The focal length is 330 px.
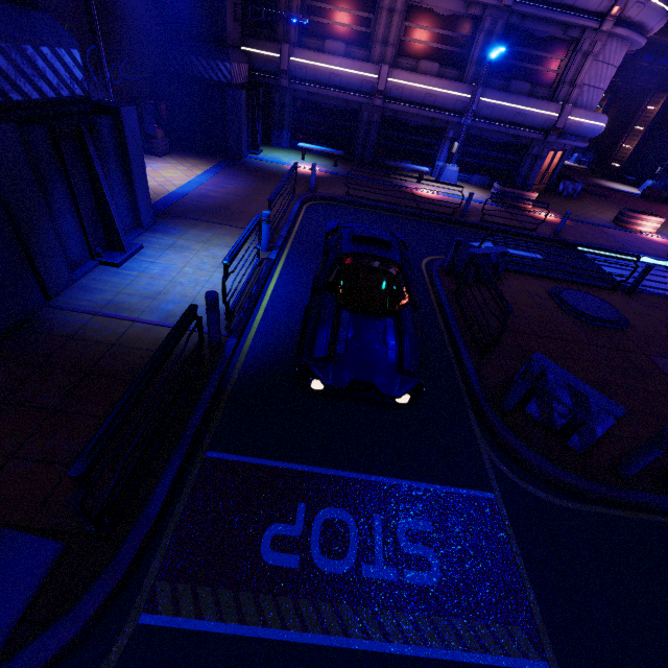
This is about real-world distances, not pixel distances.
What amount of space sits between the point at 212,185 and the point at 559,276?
12.9 m

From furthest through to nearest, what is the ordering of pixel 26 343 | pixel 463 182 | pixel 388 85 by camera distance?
pixel 463 182 → pixel 388 85 → pixel 26 343

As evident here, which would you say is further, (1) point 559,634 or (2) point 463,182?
(2) point 463,182

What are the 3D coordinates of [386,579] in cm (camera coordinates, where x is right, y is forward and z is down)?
(60, 379, 279)

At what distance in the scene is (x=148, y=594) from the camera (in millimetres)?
3357

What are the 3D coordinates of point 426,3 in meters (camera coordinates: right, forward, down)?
(4.48, 16.20, -16.03)

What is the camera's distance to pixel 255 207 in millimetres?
11648

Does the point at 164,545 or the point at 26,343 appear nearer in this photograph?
the point at 164,545

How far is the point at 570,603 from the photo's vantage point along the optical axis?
3.91 metres

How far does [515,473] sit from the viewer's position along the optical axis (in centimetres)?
518

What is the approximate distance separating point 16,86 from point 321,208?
9.17m

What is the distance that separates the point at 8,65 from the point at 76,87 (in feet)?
4.98

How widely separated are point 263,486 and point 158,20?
19.4 metres

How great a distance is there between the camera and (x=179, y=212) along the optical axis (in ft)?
33.6

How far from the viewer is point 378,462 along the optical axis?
4926 mm

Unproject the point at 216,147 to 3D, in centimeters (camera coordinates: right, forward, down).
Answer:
(-569, 1619, -903)

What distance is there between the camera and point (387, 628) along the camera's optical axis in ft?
11.3

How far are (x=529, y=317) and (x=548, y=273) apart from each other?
12.3 ft

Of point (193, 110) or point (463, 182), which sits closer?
point (193, 110)

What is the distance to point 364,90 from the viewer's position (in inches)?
696

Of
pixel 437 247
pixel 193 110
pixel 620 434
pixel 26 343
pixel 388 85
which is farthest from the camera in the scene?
pixel 388 85

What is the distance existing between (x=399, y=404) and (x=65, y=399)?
16.6 feet

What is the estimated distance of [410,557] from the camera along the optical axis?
401cm
